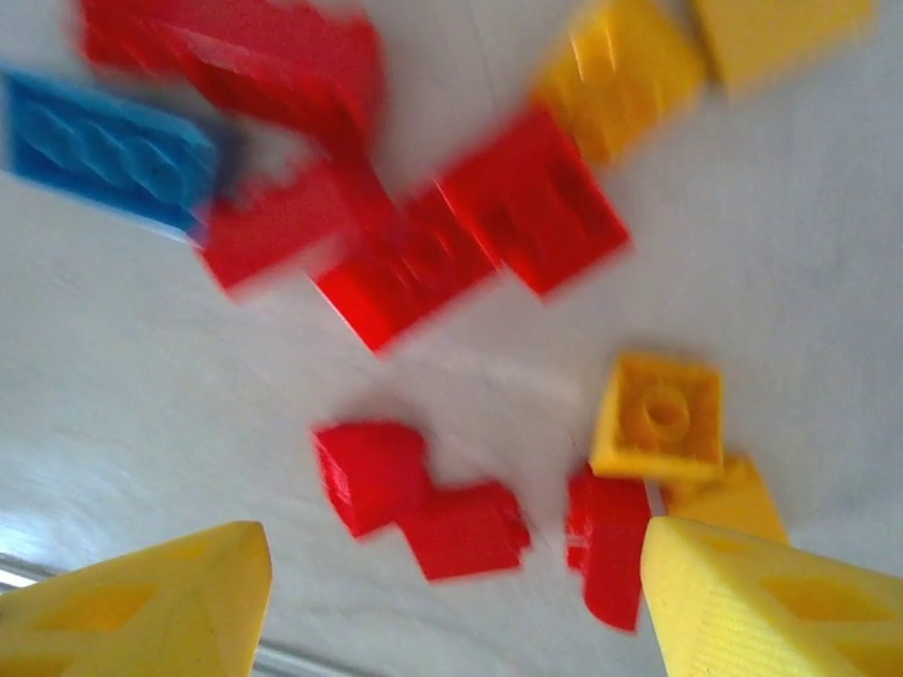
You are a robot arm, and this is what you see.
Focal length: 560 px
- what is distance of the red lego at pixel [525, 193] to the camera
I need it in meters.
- Approximately 0.140 m.
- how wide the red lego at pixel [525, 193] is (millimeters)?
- Somewhere near 33 mm.
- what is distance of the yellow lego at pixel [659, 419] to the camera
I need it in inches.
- That's 6.6 in.
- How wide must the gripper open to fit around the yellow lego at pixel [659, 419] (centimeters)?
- 3.4 cm wide.
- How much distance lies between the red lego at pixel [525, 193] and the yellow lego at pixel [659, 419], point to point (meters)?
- Around 0.081 m.
